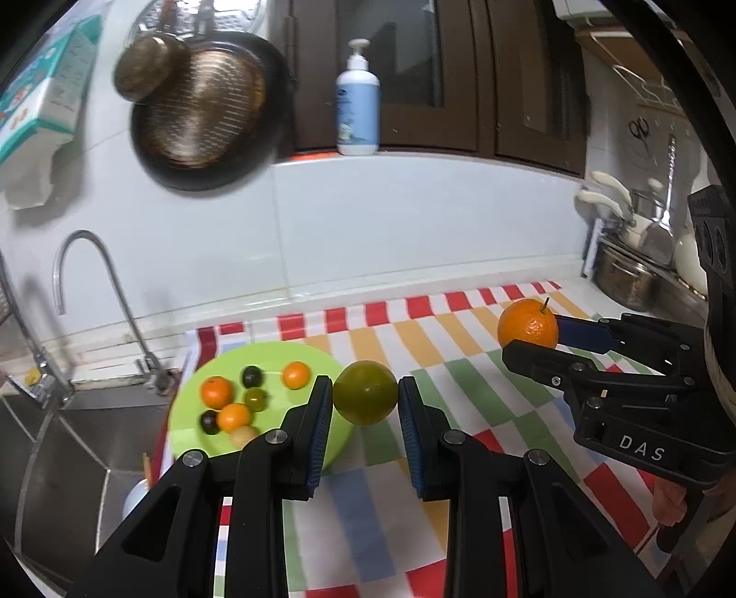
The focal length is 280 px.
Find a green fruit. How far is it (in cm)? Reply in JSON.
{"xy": [366, 389], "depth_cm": 11.4}
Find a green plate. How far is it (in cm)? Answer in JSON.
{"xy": [272, 358], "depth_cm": 35.8}
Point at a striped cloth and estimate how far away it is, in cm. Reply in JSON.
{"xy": [364, 538], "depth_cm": 17.9}
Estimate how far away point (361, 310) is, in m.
0.45
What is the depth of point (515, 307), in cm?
15.9
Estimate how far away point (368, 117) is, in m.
0.33
